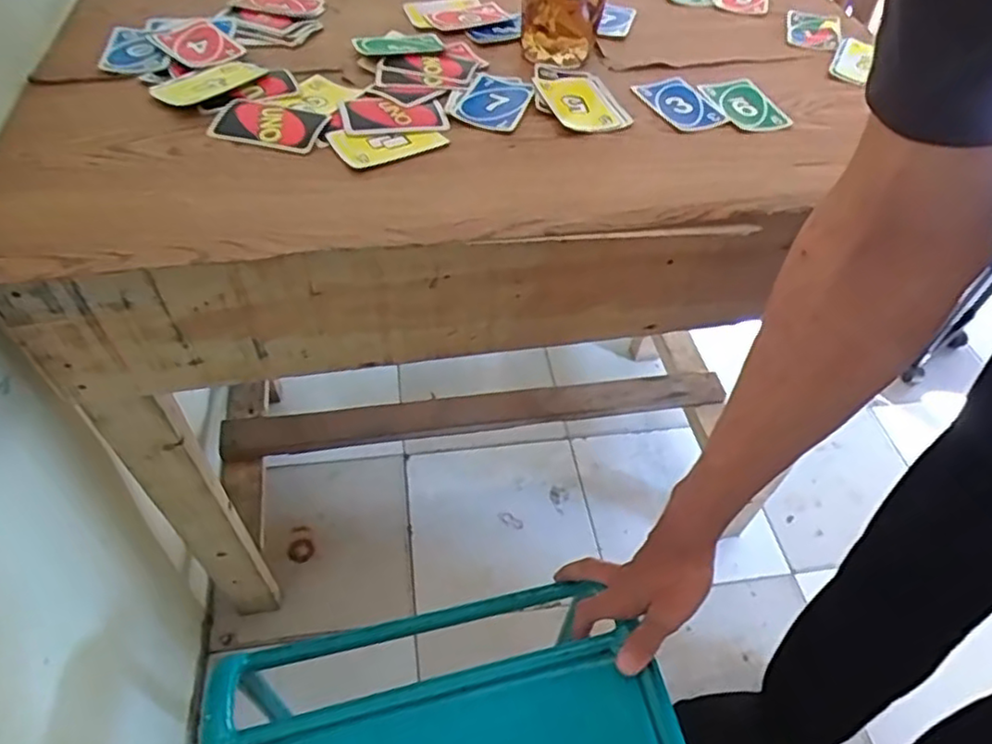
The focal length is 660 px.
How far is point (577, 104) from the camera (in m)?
0.58
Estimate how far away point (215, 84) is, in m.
0.56
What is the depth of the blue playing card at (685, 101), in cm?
60.0
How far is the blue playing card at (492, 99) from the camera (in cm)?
57.7
